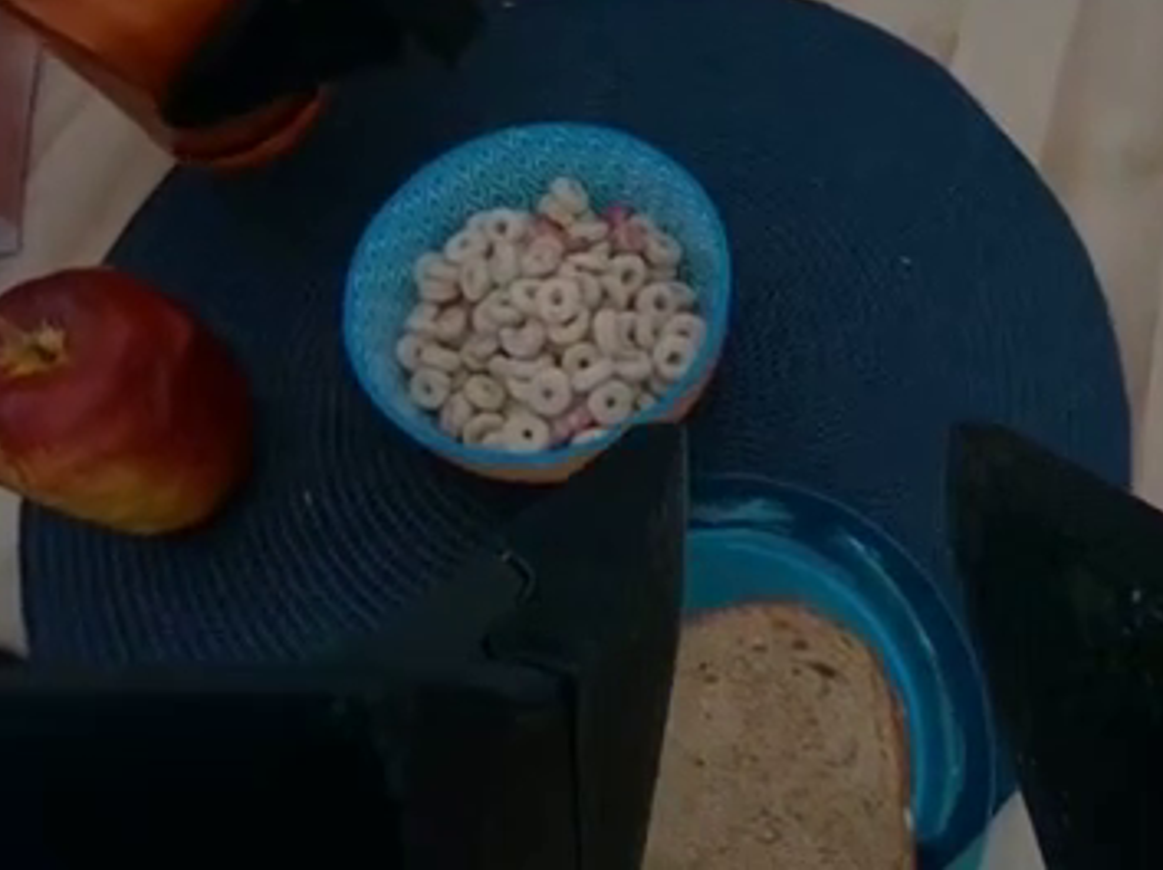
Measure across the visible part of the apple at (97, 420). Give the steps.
Physical size ≈ 6.8 cm
Opposite edges: (57, 510), (158, 289)
Size in the image = √((158 − 57)² + (510 − 289)²) = 243 px
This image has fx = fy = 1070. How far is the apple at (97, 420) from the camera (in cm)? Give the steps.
Distance = focal length × physical size / size in the image = 1070 × 6.8 / 243 = 29.9 cm
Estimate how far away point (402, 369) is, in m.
0.338
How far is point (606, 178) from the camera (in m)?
0.367
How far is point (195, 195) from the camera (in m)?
0.420
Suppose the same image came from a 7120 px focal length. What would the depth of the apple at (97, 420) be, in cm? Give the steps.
Distance = focal length × physical size / size in the image = 7120 × 6.8 / 243 = 199.2 cm
